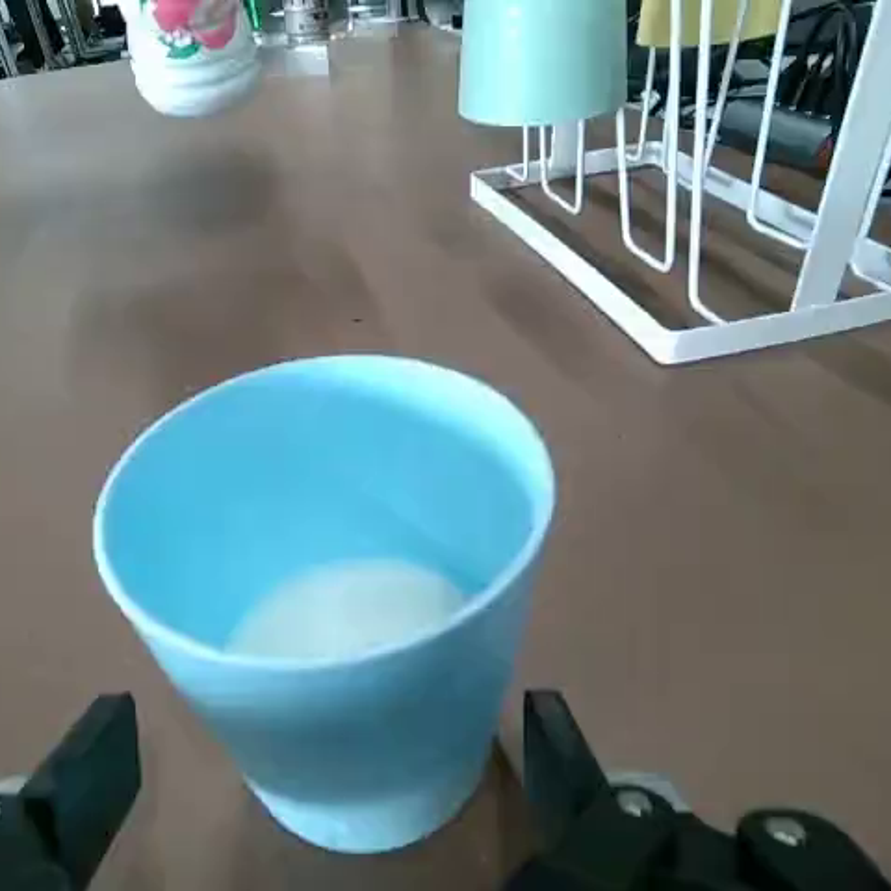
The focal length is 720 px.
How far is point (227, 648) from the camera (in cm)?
15.6
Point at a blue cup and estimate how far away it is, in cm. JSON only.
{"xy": [312, 463], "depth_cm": 15.7}
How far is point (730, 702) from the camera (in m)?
0.17
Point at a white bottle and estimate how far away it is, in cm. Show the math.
Location: (193, 51)
Opposite edges: (132, 58), (257, 58)
Apparent size = 257 - 132 = 125 px
Physical size ≈ 6.0 cm
Distance from the camera = focal length * physical size / apparent size = 720 * 6.0 / 125 = 34.6 cm
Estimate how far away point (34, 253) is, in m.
0.45
